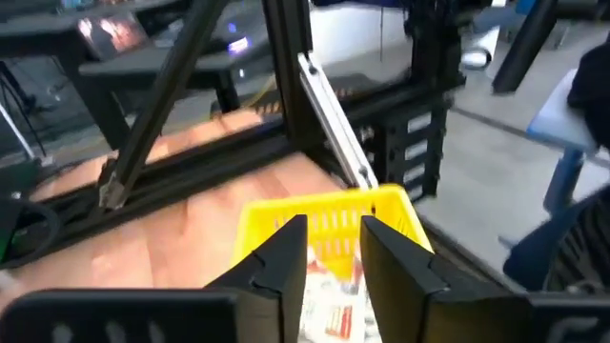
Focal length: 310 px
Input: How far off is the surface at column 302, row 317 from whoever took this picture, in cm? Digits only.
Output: 19.3
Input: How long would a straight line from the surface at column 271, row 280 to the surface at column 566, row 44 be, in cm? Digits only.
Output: 396.3
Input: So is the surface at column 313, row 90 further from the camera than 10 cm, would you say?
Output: yes
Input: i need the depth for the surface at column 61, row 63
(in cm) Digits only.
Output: 61.4
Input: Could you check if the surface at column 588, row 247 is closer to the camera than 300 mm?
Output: no
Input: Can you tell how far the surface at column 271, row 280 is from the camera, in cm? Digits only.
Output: 6.2
